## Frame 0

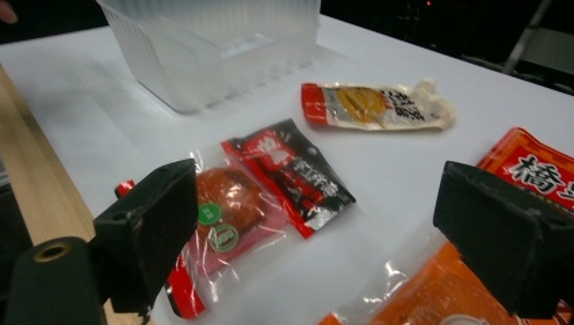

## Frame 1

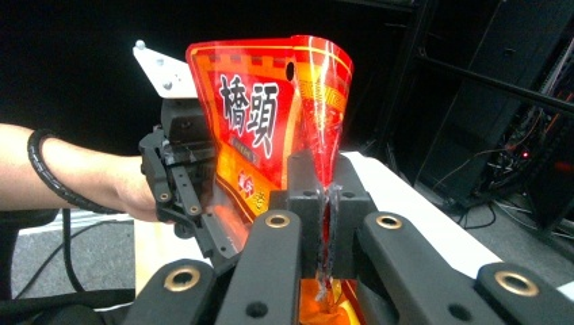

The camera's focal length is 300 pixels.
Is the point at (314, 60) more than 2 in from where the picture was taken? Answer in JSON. {"value": true}
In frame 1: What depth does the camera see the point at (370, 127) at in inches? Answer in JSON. {"value_in": 65}
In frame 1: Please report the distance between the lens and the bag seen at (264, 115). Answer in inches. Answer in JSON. {"value_in": 5}
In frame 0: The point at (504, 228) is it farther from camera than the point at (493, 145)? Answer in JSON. {"value": false}
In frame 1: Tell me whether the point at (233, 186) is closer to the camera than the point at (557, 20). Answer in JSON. {"value": true}
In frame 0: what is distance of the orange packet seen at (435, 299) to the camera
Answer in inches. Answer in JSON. {"value_in": 7}
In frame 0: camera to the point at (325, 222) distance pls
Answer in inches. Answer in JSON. {"value_in": 8}
